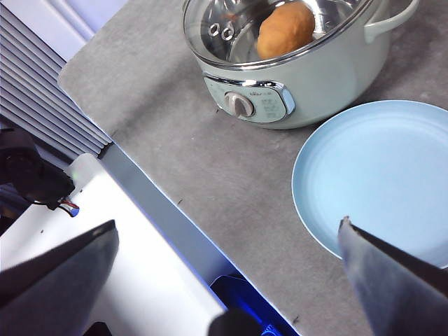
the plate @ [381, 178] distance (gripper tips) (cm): 28.1
